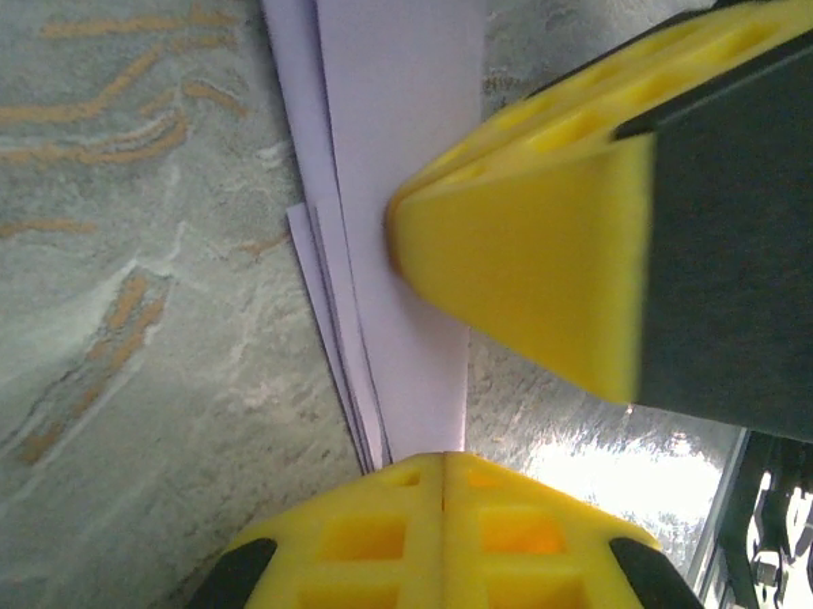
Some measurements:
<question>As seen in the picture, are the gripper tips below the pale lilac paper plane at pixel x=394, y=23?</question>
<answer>Yep.</answer>
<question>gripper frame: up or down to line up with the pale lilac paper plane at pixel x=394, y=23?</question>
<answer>Up.</answer>
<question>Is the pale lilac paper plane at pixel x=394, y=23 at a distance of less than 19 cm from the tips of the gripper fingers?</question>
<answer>Yep.</answer>
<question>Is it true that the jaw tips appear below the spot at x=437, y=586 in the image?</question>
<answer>Nope.</answer>
